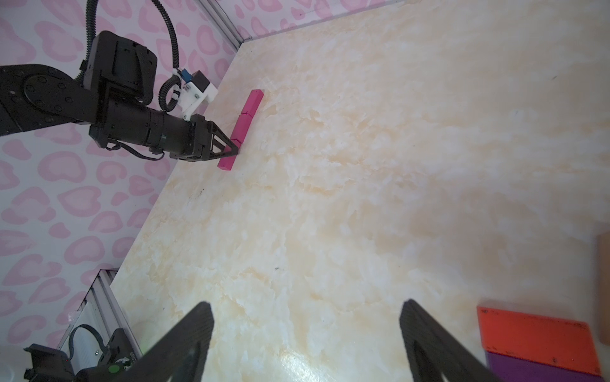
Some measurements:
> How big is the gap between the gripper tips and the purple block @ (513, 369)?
Looks like 187 mm.
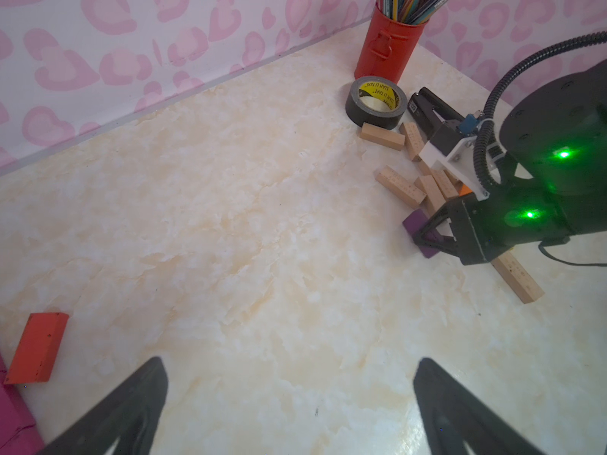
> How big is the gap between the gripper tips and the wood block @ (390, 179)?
Looks like 358 mm.
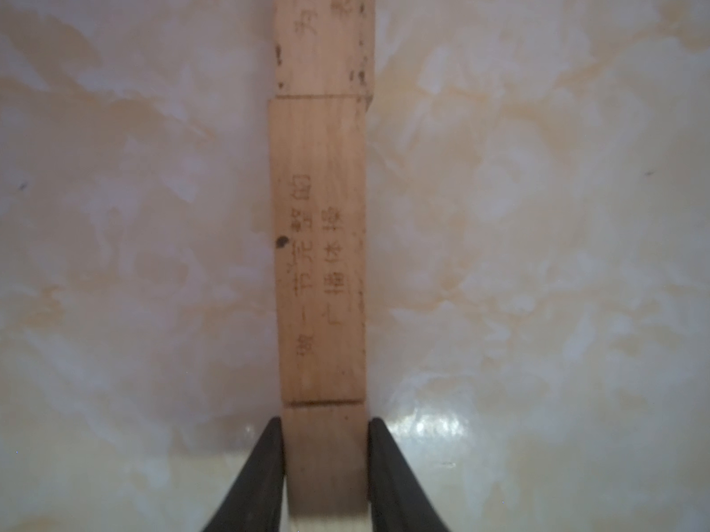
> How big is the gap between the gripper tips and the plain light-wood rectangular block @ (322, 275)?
Looks like 52 mm.
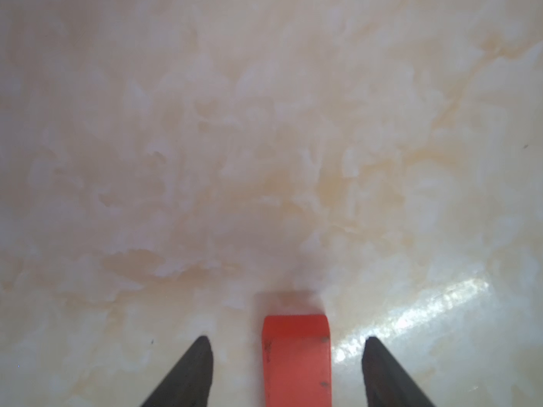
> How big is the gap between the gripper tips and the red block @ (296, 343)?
Looks like 13 mm.
